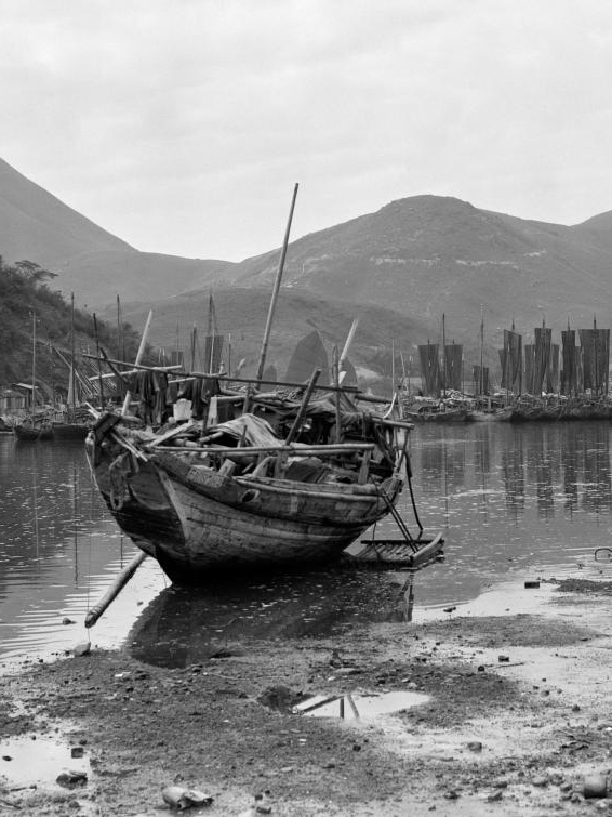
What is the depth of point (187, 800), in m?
8.55
